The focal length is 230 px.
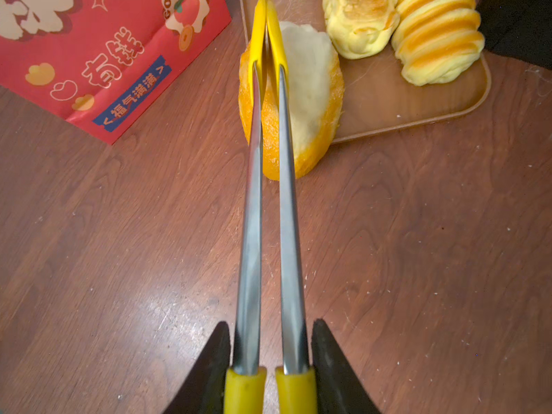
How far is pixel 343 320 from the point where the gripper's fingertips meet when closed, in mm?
134

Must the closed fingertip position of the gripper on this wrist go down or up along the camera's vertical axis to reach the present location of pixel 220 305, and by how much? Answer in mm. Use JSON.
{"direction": "down", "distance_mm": 39}

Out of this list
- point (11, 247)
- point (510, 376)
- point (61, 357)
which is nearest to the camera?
point (510, 376)

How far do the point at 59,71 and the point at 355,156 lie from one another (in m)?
0.27

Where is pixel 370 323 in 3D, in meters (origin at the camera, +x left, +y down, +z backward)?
(-0.082, 0.094, -0.204)

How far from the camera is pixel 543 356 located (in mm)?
184

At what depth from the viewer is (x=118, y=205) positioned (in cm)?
26.0

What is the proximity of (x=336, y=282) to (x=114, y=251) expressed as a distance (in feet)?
0.77

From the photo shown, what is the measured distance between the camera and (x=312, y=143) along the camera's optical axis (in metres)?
0.18

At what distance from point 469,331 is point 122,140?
39.0 centimetres

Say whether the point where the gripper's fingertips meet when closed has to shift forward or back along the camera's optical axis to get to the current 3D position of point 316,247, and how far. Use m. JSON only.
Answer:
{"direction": "forward", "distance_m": 0.125}

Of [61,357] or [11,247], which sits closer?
[61,357]

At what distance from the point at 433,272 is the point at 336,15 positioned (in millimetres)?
238

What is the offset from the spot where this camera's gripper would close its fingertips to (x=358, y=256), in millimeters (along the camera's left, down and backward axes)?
(-76, -7, -119)

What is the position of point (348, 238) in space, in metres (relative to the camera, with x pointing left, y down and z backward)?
(-0.067, 0.028, -0.218)

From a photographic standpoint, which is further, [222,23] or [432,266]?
[222,23]

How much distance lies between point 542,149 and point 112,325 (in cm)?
43.8

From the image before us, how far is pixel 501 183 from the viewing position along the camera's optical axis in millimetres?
209

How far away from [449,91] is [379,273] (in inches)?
7.07

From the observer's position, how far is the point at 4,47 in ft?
0.53

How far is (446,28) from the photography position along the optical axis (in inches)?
7.89

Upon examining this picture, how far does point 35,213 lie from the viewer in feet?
0.90

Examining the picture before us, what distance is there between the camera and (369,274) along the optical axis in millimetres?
211

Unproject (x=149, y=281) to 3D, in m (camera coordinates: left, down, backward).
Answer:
(0.131, 0.071, -0.240)

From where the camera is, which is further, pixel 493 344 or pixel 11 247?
pixel 11 247

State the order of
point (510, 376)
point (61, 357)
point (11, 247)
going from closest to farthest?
point (510, 376) → point (61, 357) → point (11, 247)

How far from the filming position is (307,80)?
17.7 centimetres
